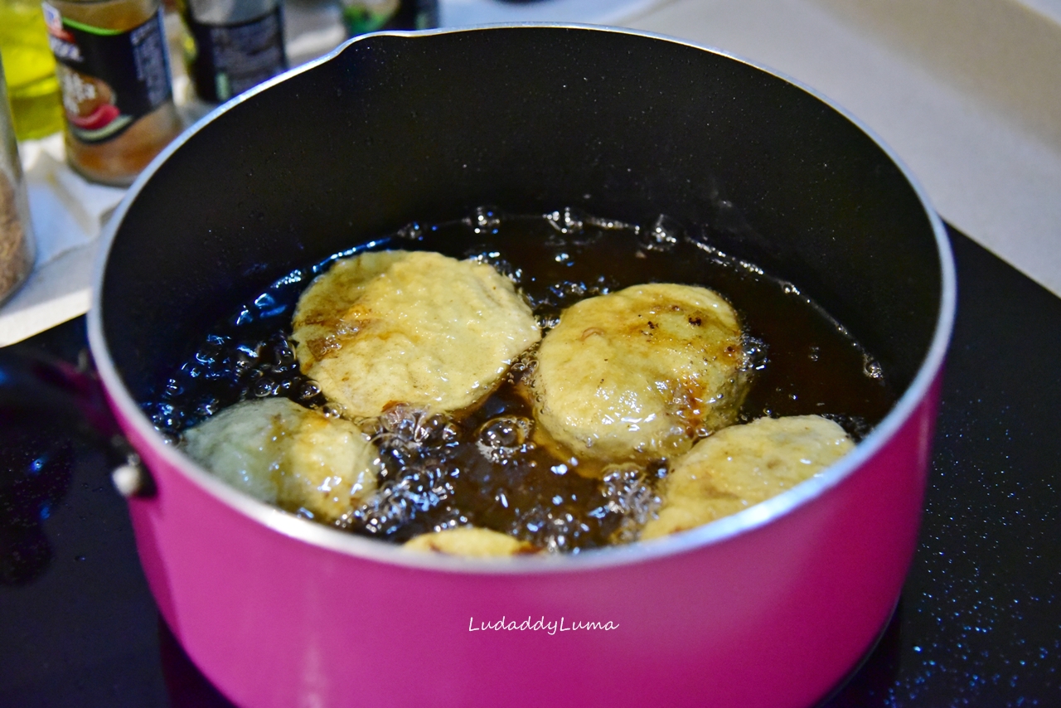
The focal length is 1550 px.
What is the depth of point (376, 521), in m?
0.394
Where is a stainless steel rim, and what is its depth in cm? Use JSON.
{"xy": [527, 564], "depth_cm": 30.5}
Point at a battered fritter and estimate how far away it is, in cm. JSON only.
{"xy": [411, 332], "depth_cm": 44.0}
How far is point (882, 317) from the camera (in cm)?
44.0
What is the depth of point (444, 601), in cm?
31.3
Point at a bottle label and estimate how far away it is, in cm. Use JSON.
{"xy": [234, 54], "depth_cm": 52.9}
